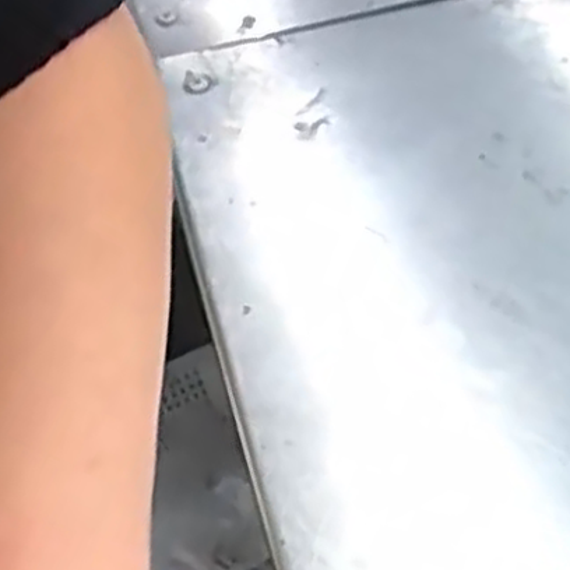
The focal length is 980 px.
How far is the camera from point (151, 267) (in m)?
0.249

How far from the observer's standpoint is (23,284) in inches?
9.29

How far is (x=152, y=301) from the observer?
24.6 cm

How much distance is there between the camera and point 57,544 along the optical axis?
199 millimetres

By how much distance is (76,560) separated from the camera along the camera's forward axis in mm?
198

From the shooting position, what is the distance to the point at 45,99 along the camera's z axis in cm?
25.7

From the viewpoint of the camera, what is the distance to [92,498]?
210mm

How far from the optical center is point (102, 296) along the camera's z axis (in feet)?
0.771
